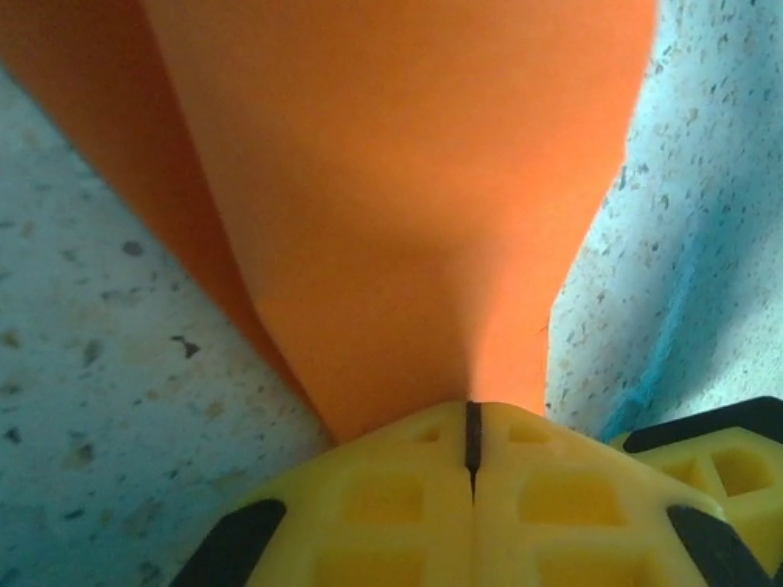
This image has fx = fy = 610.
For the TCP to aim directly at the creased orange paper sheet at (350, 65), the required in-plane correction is 1.3 cm to the left and 5.8 cm up.
